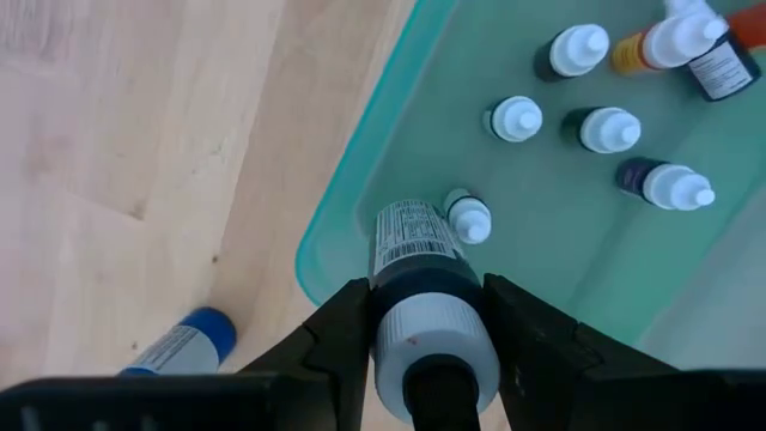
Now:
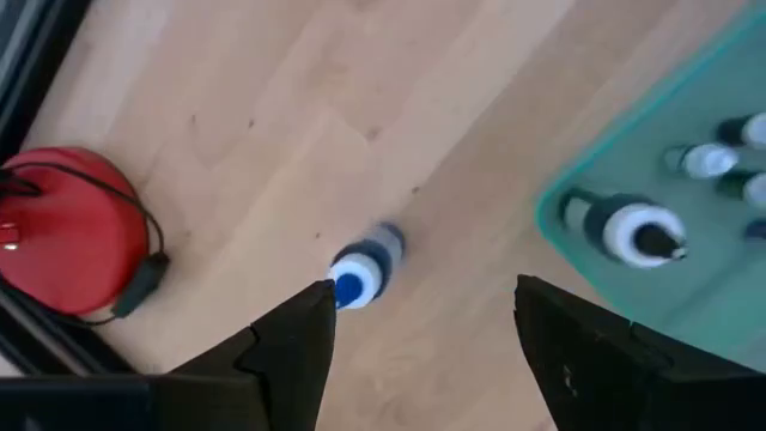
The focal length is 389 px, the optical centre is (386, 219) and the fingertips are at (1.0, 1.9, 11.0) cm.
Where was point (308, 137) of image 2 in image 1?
[67, 236]
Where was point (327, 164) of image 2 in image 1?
[101, 259]
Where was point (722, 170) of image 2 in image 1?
[531, 130]
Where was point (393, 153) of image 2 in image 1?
[170, 225]
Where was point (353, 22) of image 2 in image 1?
[47, 76]
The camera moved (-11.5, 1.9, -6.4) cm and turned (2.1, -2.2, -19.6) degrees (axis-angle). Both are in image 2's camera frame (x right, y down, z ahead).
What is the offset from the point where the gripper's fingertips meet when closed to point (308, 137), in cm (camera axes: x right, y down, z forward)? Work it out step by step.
In image 1: (67, 236)
Lens distortion: small
With the camera's turn undone = (67, 236) rotated by (-2.1, 2.2, 19.6) degrees = (102, 147)
Parallax in x = 102 − 308 = -206 px
Pixels from centre = 102 − 386 = -284 px
Depth = (focal length × move right − pixels from centre × move ahead) / parallax = (389 × (-11.5) − (-284) × (-6.4)) / (-206) = (-4473.5 − 1817.6) / (-206) = -6291.1 / (-206) = 30.5 cm
Right of the camera = (x − centre x) × depth / focal length = (308 − 386) × 30.5 / 389 = -6.1 cm
Down from the camera = (y − centre y) × depth / focal length = (137 − 219) × 30.5 / 389 = -6.4 cm
From the fingertips = (right, down, depth) − fingertips = (-6.1, -6.4, 30.5) − (1.0, 1.9, 11.0) = (-7.1, -8.3, 19.5) cm
Is that point where the fingertips would close? no
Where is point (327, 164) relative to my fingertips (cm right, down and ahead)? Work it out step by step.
In image 1: (101, 259)
Lens distortion: small
With the camera's turn undone = (101, 259) rotated by (-2.1, 2.2, 19.6) degrees = (124, 179)
Parallax in x = 124 − 327 = -203 px
Pixels from centre = 124 − 386 = -262 px
Depth = (focal length × move right − pixels from centre × move ahead) / parallax = (389 × (-11.5) − (-262) × (-6.4)) / (-203) = (-4473.5 − 1676.8) / (-203) = -6150.3 / (-203) = 30.3 cm
Right of the camera = (x − centre x) × depth / focal length = (327 − 386) × 30.3 / 389 = -4.6 cm
Down from the camera = (y − centre y) × depth / focal length = (164 − 219) × 30.3 / 389 = -4.3 cm
From the fingertips = (right, down, depth) − fingertips = (-4.6, -4.3, 30.3) − (1.0, 1.9, 11.0) = (-5.6, -6.2, 19.3) cm
Is that point where the fingertips would close? no
